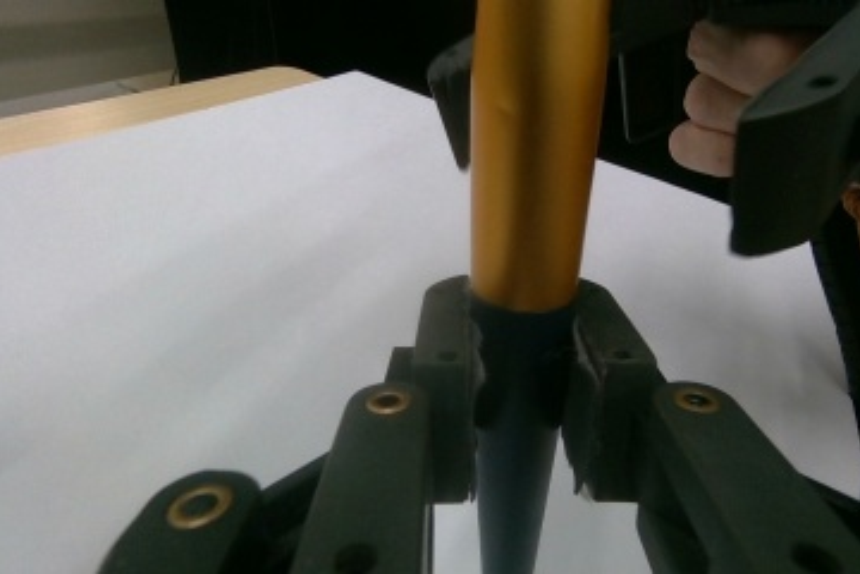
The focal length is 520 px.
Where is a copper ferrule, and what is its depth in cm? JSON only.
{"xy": [538, 77], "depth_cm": 6.5}
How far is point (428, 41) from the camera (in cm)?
107.4
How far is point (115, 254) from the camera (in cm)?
26.4
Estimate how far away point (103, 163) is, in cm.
32.9
